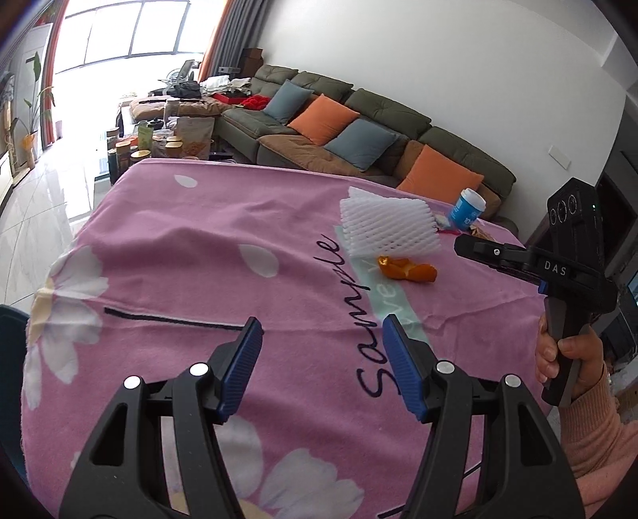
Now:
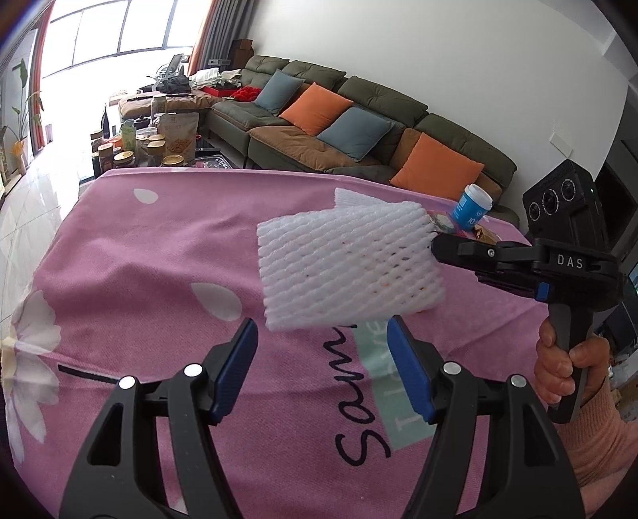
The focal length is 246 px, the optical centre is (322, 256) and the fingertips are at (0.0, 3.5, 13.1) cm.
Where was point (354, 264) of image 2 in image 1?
[369, 242]
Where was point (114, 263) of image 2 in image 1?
[169, 226]
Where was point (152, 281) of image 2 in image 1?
[204, 241]
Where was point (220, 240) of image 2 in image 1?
[258, 217]
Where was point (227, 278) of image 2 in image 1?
[268, 244]
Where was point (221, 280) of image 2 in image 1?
[264, 245]
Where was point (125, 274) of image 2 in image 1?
[180, 235]
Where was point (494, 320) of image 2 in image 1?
[487, 301]
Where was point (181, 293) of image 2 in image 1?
[229, 252]
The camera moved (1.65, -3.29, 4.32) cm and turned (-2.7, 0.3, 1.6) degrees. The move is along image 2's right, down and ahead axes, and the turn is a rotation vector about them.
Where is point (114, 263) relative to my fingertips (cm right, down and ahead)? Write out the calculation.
Same point in image 1: (169, 226)
Lens distortion: too large to triangulate
Estimated depth ≈ 12.4 cm
Right of the camera ≈ -14.4 cm
Down from the camera ≈ 0.5 cm
Offset = (right, down, depth) - fingertips = (-14.4, 0.5, 12.4) - (0.0, 3.5, 13.1) = (-14.4, -3.0, -0.7) cm
Would the fingertips close on that exact spot? no
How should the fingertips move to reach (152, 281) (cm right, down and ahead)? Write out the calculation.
Same point in image 1: (204, 241)
Lens distortion: too large to triangulate
Estimated depth ≈ 12.9 cm
Right of the camera ≈ -10.9 cm
Down from the camera ≈ 1.6 cm
Offset = (right, down, depth) - fingertips = (-10.9, 1.6, 12.9) - (0.0, 3.5, 13.1) = (-10.9, -1.9, -0.2) cm
Would the fingertips close on that exact spot? no
